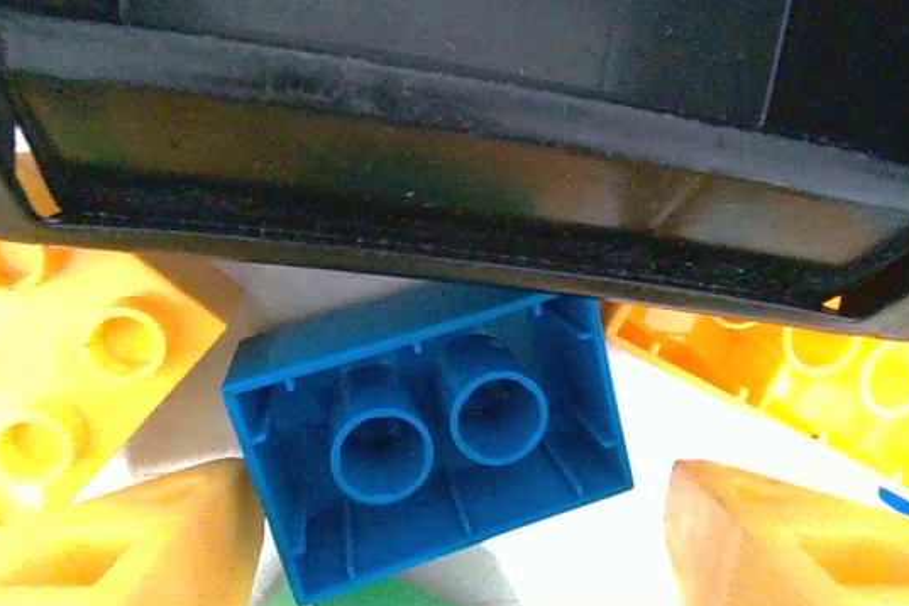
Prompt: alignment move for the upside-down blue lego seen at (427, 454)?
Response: 5 millimetres left; 10 millimetres up

